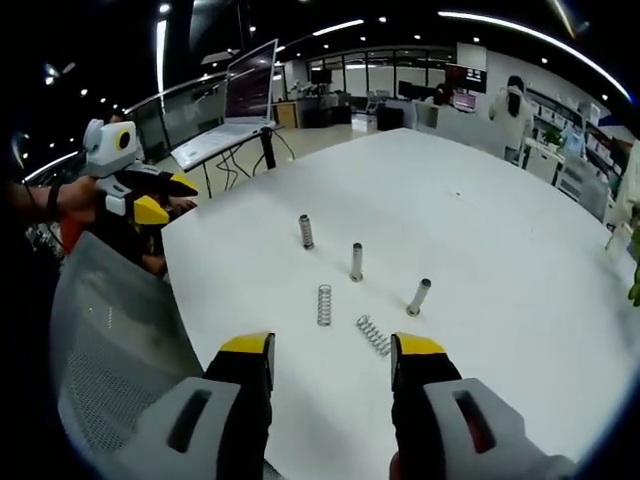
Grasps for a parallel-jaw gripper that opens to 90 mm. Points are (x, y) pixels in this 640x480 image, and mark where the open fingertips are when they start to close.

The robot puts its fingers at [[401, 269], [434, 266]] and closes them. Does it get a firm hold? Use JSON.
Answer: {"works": false, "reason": "misses"}

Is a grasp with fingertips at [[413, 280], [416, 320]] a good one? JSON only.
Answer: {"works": true}

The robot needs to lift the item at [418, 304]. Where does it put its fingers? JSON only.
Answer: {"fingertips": [[399, 301], [436, 297]]}

